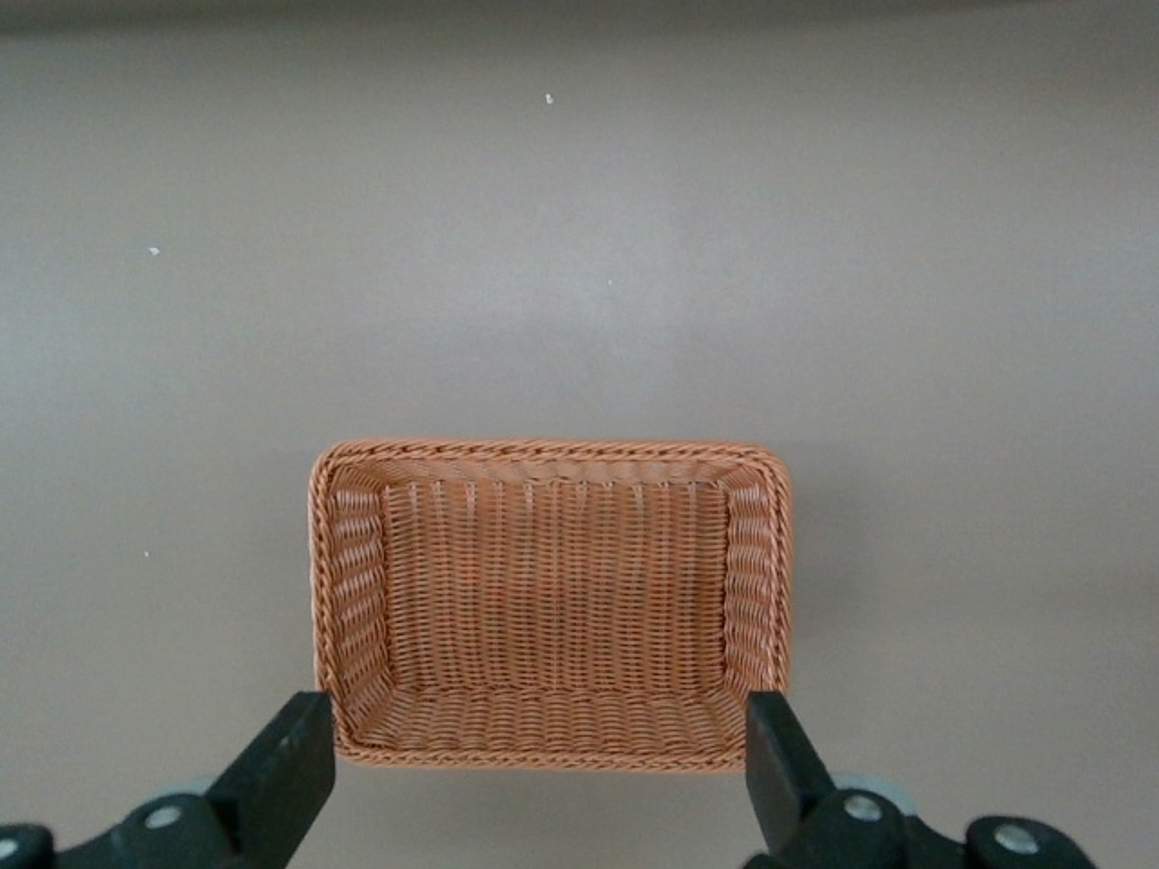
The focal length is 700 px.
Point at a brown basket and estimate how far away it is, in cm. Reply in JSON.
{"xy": [549, 605], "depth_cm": 56.0}
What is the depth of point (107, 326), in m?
0.56
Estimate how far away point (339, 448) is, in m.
0.50
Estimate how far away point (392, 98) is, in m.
0.54
